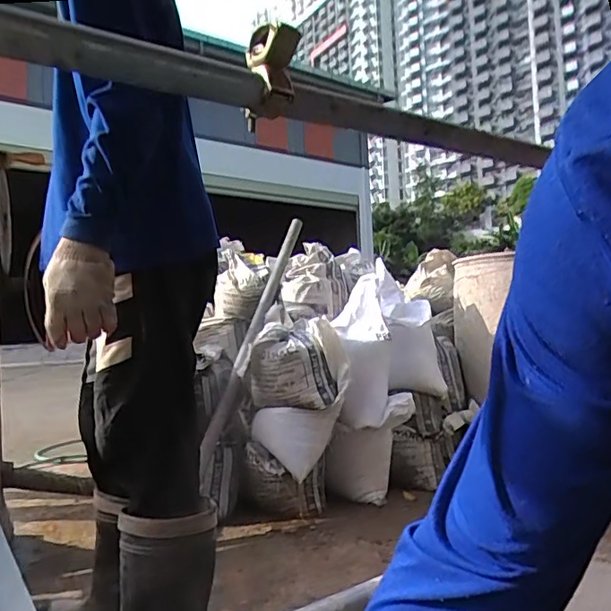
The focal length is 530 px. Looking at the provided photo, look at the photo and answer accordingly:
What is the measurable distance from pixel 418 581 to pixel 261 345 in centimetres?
154.6

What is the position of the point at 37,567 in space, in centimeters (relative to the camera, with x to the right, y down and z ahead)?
(-74.9, 73.1, 148.6)

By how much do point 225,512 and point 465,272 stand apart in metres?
1.443

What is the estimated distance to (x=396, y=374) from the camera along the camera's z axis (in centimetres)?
207.4

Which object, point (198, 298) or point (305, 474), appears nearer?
point (198, 298)

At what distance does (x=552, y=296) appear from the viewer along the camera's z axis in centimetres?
25.6

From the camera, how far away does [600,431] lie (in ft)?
0.844

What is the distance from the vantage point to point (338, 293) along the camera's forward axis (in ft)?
7.381

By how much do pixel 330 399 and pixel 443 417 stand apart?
2.139 feet

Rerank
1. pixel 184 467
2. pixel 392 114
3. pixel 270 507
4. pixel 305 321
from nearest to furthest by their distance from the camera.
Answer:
1. pixel 392 114
2. pixel 184 467
3. pixel 270 507
4. pixel 305 321

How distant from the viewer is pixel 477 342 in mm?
2330

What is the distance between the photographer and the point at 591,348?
24.4 centimetres

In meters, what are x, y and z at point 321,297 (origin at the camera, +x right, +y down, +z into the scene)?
(0.064, -0.031, 2.187)

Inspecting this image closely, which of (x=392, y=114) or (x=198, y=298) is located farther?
(x=198, y=298)

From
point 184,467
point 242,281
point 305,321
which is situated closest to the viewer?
point 184,467

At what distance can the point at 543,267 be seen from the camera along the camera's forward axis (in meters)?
0.261

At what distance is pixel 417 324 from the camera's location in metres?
2.203

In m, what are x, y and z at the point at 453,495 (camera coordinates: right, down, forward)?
(0.094, 0.121, 0.337)

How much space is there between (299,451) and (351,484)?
0.880 ft

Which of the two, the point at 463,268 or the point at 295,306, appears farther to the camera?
the point at 463,268

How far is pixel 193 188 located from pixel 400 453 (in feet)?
4.558

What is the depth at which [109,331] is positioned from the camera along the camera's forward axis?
85.2 centimetres

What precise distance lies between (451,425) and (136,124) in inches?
71.27
